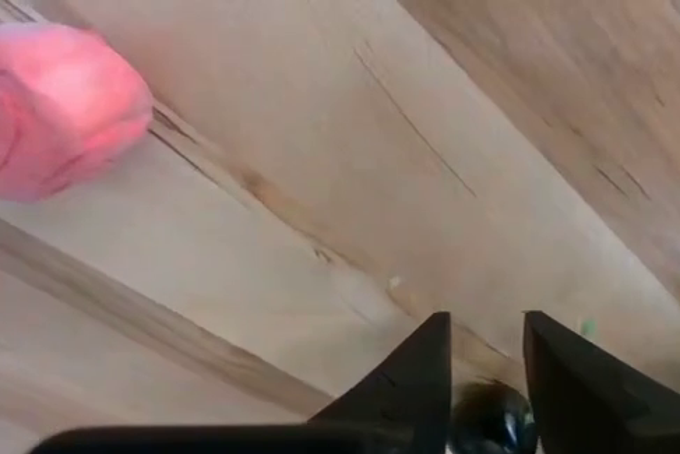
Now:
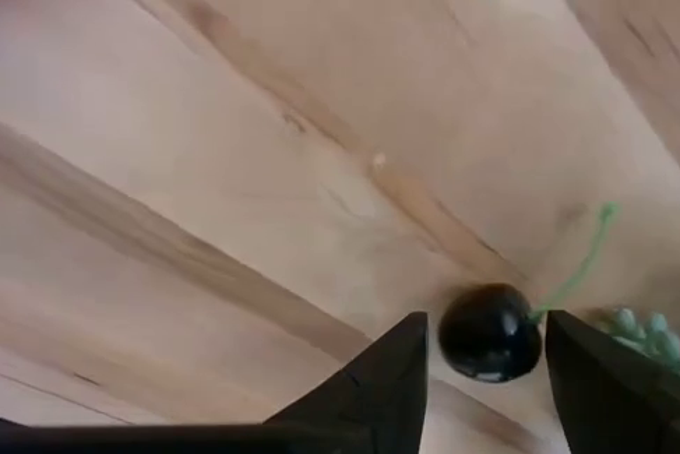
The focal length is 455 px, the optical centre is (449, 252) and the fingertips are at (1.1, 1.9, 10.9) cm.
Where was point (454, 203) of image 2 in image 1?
[460, 312]
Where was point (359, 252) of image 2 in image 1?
[377, 354]
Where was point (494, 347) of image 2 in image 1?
[500, 438]
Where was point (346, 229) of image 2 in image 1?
[366, 336]
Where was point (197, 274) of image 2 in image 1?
[236, 377]
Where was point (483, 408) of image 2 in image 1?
out of view
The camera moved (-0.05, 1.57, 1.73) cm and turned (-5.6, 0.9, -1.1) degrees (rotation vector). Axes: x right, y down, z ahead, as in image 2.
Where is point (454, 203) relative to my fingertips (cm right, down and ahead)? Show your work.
Match in image 1: (460, 312)
Lens distortion: small
Corrected for the turn = (460, 312) rotated by (5.6, -0.9, 1.1) degrees = (452, 267)
Parallax in y = 267 − 203 = 64 px
Pixels from centre = 267 − 252 = 15 px
Depth = (focal length × move down − pixels from centre × move ahead) / parallax = (455 × 1.57 − 15 × 1.73) / 64 = (714.35 − 25.95) / 64 = 688.4 / 64 = 10.8 cm
Right of the camera = (x − centre x) × depth / focal length = (454 − 449) × 10.8 / 455 = 0.1 cm
Down from the camera = (y − centre y) × depth / focal length = (203 − 252) × 10.8 / 455 = -1.2 cm
Offset = (right, down, depth) − fingertips = (0.1, -1.2, 10.8) − (1.1, 1.9, 10.9) = (-1.0, -3.1, -0.1) cm
Between the fingers? no
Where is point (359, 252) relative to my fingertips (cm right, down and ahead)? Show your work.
Match in image 1: (377, 354)
Lens distortion: small
Corrected for the turn = (377, 354) rotated by (5.6, -0.9, 1.1) degrees = (369, 307)
Parallax in y = 307 − 252 = 55 px
Pixels from centre = 307 − 252 = 55 px
Depth = (focal length × move down − pixels from centre × move ahead) / parallax = (455 × 1.57 − 55 × 1.73) / 55 = (714.35 − 95.15) / 55 = 619.2 / 55 = 11.3 cm
Right of the camera = (x − centre x) × depth / focal length = (359 − 449) × 11.3 / 455 = -2.2 cm
Down from the camera = (y − centre y) × depth / focal length = (252 − 252) × 11.3 / 455 = 0.0 cm
Offset = (right, down, depth) − fingertips = (-2.2, 0.0, 11.3) − (1.1, 1.9, 10.9) = (-3.3, -1.9, 0.4) cm
Between the fingers? maybe
